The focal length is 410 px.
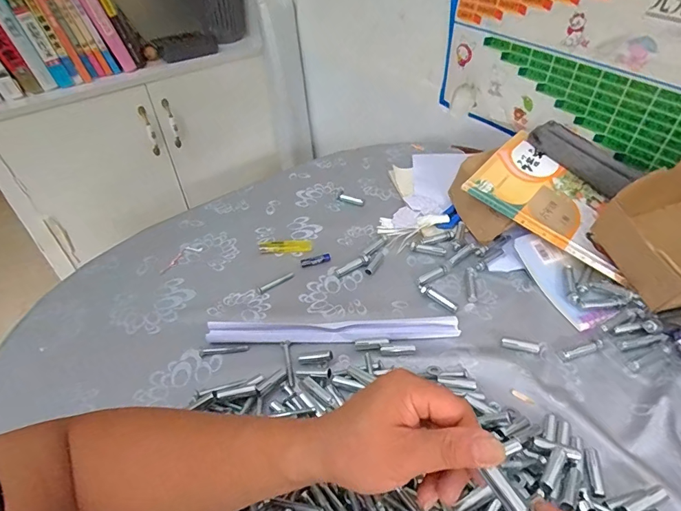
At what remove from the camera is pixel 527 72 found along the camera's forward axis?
686mm

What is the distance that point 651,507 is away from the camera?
1.123ft

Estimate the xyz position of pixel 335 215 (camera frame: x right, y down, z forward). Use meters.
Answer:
(-0.008, -0.065, 0.670)

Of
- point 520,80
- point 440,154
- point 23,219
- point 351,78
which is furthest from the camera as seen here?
point 351,78

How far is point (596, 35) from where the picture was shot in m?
0.584

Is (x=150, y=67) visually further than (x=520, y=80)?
Yes

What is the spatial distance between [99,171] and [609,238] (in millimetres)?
1205

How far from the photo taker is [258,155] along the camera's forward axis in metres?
1.333

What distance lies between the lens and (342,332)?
491 mm

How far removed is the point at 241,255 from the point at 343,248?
0.150m

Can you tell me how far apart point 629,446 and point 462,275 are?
9.84 inches

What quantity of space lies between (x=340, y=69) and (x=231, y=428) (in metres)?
1.183

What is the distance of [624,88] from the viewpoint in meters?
0.587

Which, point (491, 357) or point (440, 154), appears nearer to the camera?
point (491, 357)

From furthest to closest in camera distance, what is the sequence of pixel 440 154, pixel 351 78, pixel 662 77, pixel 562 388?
pixel 351 78 → pixel 440 154 → pixel 662 77 → pixel 562 388

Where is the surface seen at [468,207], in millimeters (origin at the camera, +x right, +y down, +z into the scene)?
(192, -71, 617)

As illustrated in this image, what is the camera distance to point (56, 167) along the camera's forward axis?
1.083m

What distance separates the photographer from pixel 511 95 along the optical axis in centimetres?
73.0

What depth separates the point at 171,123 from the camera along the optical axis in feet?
3.698

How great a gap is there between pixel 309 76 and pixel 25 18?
0.721 metres

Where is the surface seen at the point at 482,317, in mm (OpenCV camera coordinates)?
(174, 76, 506)

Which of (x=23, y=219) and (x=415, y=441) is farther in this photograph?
(x=23, y=219)

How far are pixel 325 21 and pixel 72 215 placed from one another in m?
0.929
